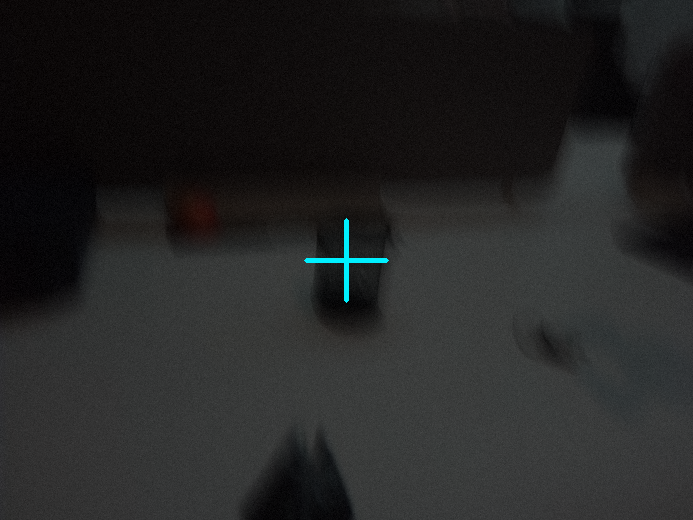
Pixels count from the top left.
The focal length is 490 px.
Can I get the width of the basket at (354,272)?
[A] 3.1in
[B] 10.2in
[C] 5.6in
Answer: A
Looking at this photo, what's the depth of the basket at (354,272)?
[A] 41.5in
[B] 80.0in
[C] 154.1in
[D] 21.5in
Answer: D
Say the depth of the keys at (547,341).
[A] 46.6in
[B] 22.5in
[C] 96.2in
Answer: B
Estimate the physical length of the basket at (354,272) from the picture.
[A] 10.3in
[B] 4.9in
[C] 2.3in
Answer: B
